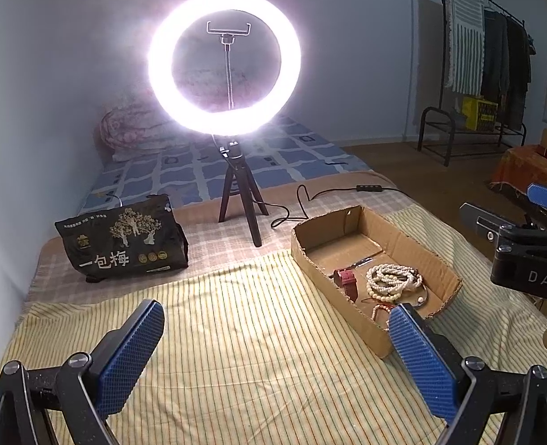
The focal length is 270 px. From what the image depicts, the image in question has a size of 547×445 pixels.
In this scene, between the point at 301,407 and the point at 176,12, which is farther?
the point at 176,12

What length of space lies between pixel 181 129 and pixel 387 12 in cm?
175.1

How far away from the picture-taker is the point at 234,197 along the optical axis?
71.1 centimetres

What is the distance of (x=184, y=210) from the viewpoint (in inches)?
26.23

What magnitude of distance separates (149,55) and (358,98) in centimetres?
184.8

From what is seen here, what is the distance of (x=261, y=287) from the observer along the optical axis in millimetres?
443

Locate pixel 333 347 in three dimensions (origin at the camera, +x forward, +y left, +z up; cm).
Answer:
(34.0, -8.1, -16.9)

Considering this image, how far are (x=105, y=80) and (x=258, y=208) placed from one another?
48.45 inches

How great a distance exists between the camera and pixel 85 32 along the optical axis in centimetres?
80.3

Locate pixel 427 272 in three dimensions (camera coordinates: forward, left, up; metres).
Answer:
(0.402, -0.257, -0.083)

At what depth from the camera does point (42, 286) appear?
1.418 feet

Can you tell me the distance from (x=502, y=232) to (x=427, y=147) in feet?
7.181

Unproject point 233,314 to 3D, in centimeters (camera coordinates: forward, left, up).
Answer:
(39.8, 6.0, -13.9)

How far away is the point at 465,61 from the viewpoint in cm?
141.2

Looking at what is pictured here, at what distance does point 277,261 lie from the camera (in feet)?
1.617

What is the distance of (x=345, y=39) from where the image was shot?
155.9 centimetres

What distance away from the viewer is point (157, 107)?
1039mm

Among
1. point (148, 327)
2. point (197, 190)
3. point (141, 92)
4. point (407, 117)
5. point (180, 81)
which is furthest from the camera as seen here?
point (407, 117)

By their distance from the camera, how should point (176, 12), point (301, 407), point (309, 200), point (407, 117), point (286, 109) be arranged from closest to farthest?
point (301, 407), point (176, 12), point (309, 200), point (286, 109), point (407, 117)

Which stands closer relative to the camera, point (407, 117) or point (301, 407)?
point (301, 407)

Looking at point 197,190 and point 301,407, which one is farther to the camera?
point 197,190

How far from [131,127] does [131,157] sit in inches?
5.50

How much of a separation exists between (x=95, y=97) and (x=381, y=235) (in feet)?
4.288
